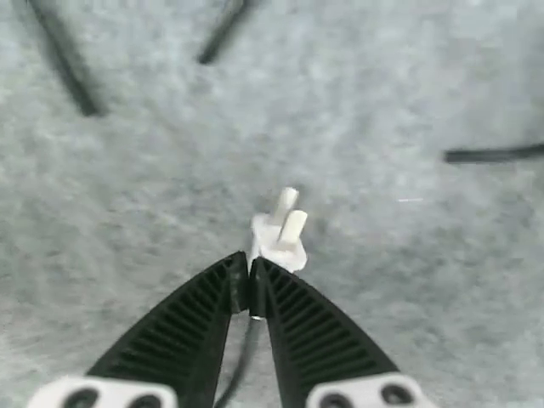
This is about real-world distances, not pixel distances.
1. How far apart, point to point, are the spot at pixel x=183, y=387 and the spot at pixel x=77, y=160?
8.9 centimeters
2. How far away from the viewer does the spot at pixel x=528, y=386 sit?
17.7 centimeters
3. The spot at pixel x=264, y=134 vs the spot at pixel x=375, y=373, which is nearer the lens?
the spot at pixel x=375, y=373
